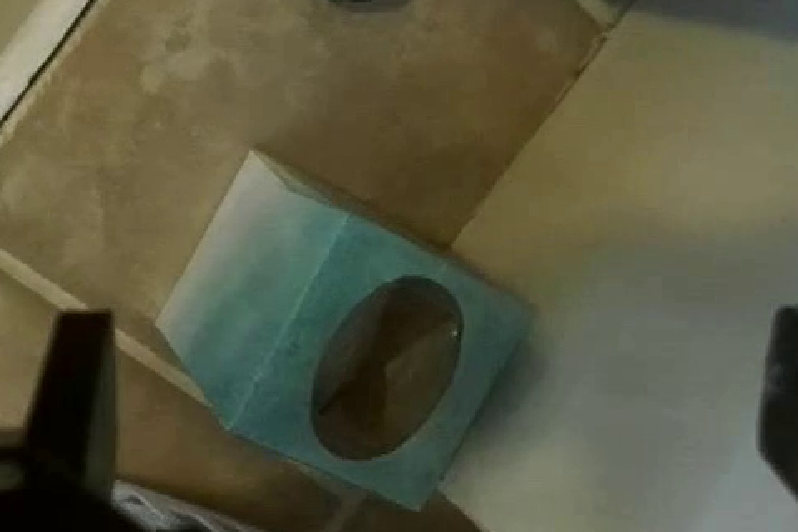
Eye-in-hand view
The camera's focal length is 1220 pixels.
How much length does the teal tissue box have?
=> about 162 millimeters
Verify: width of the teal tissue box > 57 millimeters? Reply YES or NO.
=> YES
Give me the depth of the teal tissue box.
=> about 542 millimeters
